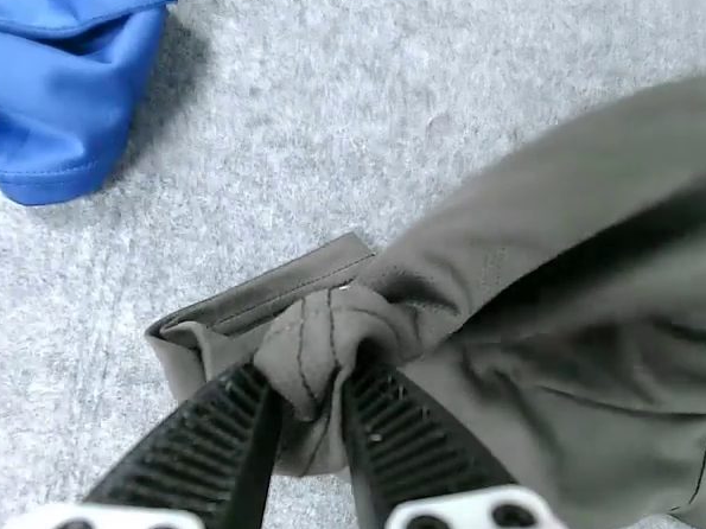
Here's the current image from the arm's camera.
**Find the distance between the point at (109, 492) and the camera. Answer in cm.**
The depth is 8.1cm.

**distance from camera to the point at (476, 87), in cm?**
Somewhere near 24.6cm.

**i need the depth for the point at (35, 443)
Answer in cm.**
23.1cm or so.

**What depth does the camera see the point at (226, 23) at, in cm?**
23.7cm, roughly.

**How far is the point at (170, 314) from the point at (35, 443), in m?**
Roughly 0.081m in a straight line.

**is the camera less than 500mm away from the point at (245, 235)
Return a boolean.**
True

